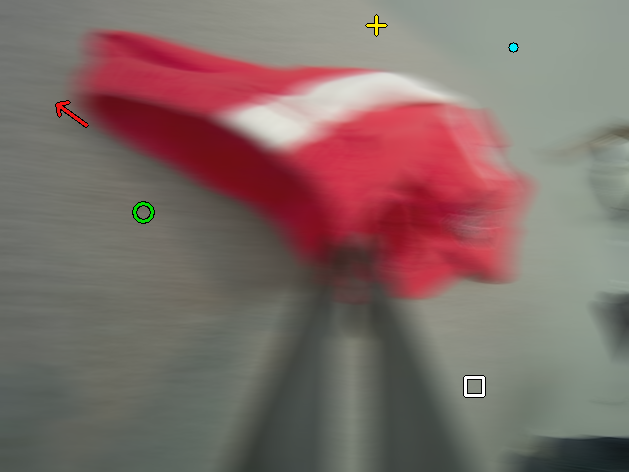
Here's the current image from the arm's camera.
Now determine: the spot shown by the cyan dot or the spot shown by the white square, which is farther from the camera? the spot shown by the cyan dot
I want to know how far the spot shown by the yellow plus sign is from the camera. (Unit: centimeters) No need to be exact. 31cm
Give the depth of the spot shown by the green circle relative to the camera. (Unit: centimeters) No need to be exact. 14cm
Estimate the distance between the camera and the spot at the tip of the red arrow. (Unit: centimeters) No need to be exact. 13cm
